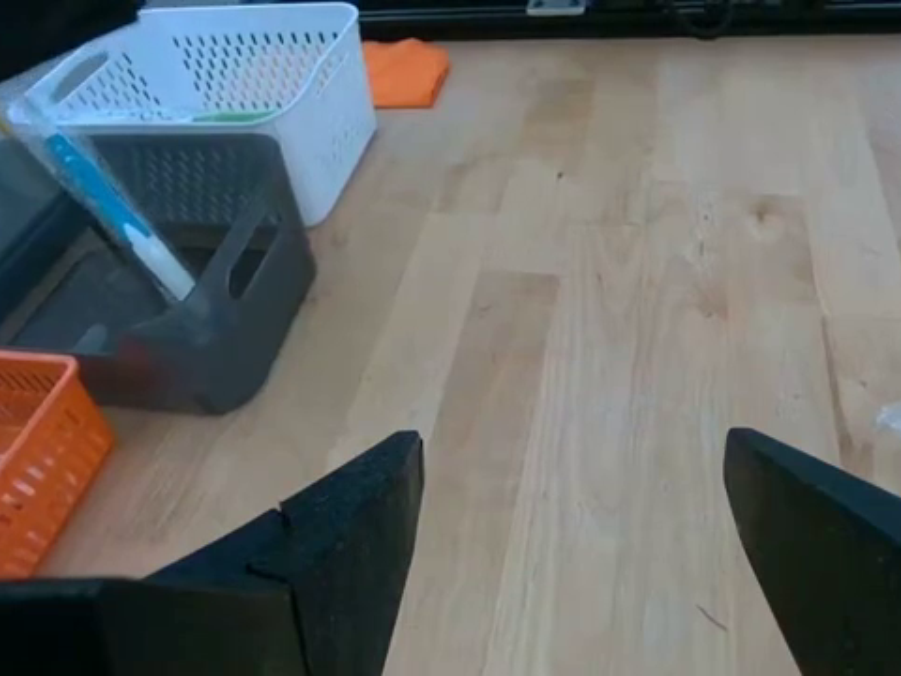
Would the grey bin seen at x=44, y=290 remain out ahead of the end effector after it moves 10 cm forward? yes
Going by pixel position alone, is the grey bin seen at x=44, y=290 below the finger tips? No.
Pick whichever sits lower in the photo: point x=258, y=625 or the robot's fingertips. Point x=258, y=625 is lower in the photo.
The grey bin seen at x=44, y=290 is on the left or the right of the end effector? The grey bin seen at x=44, y=290 lies to the gripper's left.
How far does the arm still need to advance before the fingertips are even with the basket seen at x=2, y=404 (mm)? Counting only the direction the gripper points, the basket seen at x=2, y=404 is ahead of the jaw tips by 181 mm.
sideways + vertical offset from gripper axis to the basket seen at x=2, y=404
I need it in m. Aligning the claw with the basket seen at x=2, y=404 in gripper coordinates takes 0.272 m to the left and 0.079 m down.
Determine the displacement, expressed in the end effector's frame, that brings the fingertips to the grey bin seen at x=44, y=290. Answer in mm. In the end effector's own frame, reaching the grey bin seen at x=44, y=290 takes a move of 318 mm to the left, 46 mm down and 284 mm forward.
